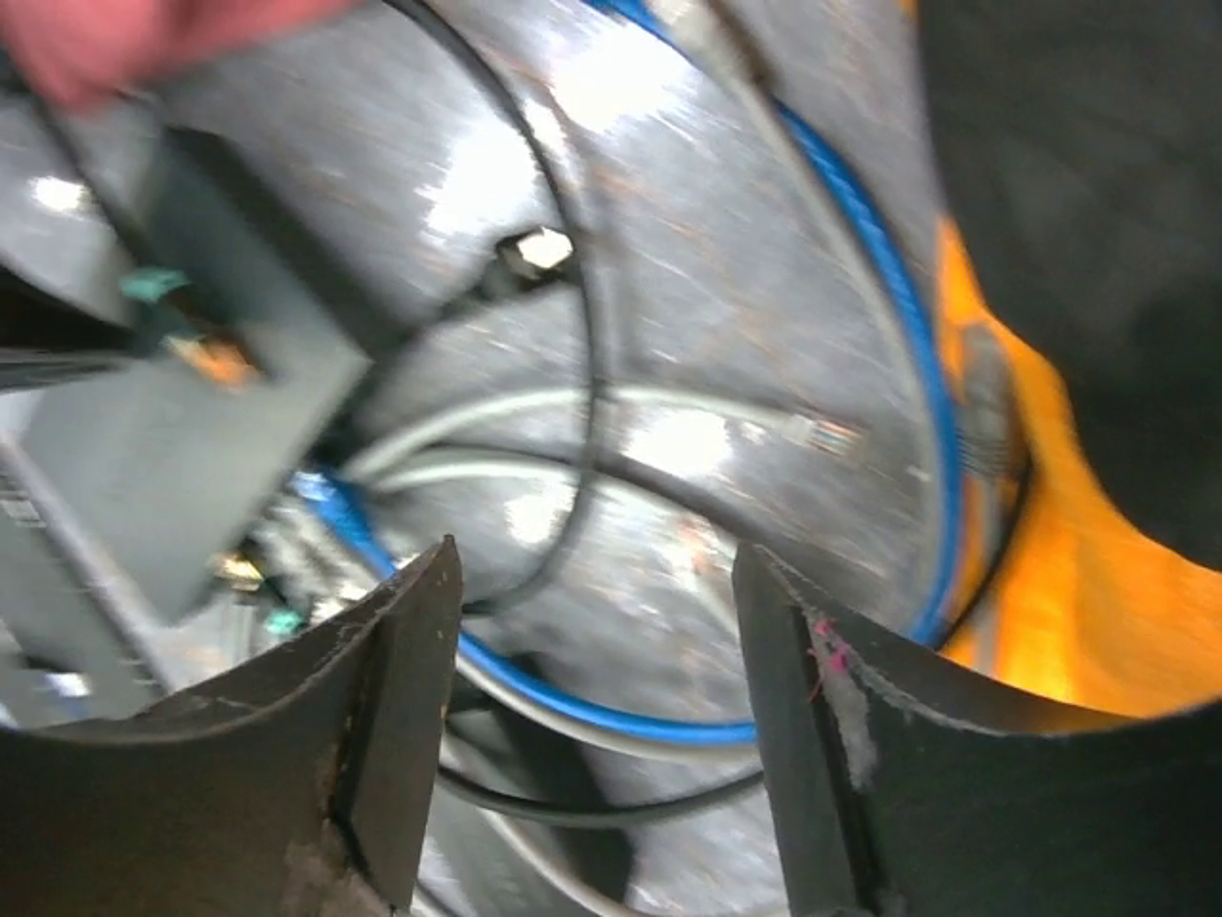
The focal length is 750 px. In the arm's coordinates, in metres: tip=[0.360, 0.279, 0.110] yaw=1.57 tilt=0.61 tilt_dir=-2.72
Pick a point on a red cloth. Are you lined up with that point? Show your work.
Red cloth: at (83, 48)
Going straight down, the gripper lands at: (685, 433)
Error right in the image: about -0.180 m
Error up in the image: about 0.116 m
Image right, in the arm's axes = (cos(yaw), sin(yaw)) = (cos(1.57), sin(1.57)) = (0.001, 1.000)
Image up, in the arm's axes = (-sin(yaw), cos(yaw)) = (-1.000, 0.001)
Move = error right * image right + error up * image up = -0.180 * (0.001, 1.000) + 0.116 * (-1.000, 0.001) = (-0.116, -0.180) m
New position = tip + move = (0.360, 0.279) + (-0.116, -0.180) = (0.244, 0.099) m
Length of the move = sqrt((-0.116)^2 + (-0.180)^2) = 0.214 m
Lined up (within 0.02 m)? 0.214 >= 0.02, so no
